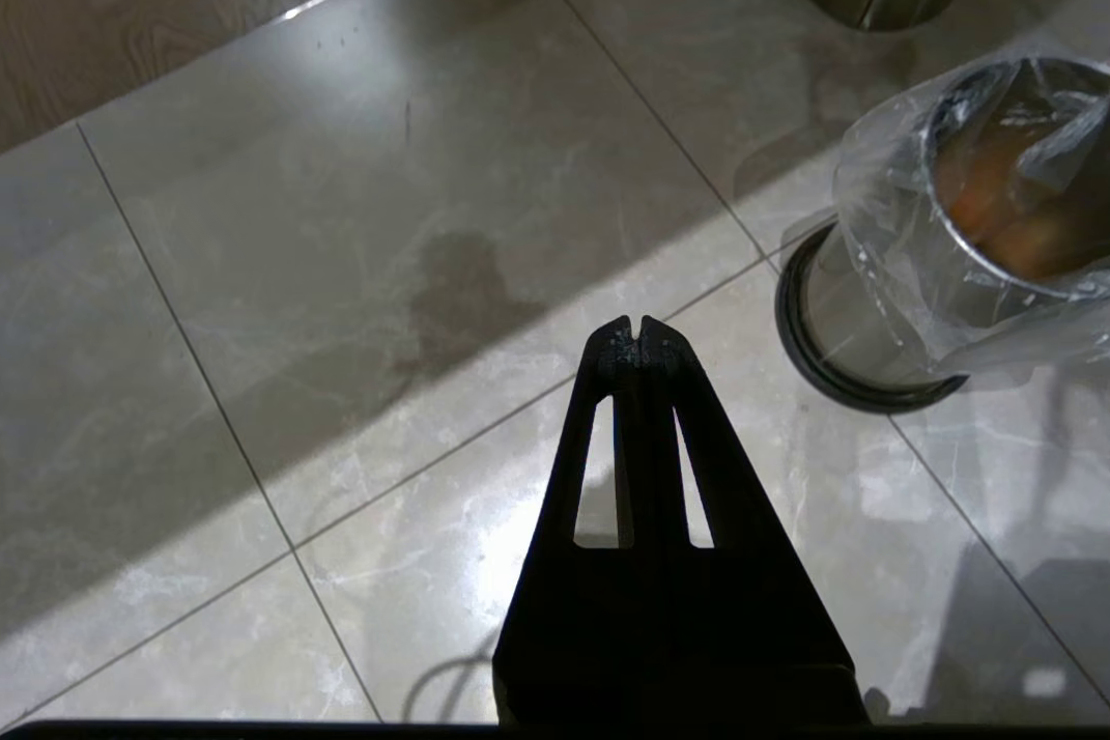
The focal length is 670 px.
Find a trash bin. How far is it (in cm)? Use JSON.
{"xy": [897, 295], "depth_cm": 51.8}
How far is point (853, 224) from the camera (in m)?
0.537
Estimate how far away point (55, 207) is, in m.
0.799
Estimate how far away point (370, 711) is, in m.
0.652
